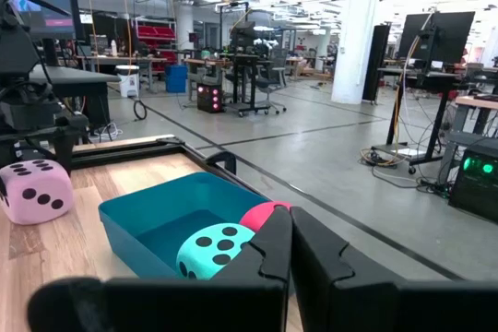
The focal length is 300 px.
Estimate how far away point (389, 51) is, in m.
5.901
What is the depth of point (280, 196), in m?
2.375
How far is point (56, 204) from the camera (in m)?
0.460
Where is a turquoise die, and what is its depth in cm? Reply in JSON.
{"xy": [211, 247], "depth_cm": 30.2}
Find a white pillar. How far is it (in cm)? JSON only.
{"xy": [353, 47], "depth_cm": 543.4}
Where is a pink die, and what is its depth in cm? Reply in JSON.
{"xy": [40, 199], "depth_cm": 43.9}
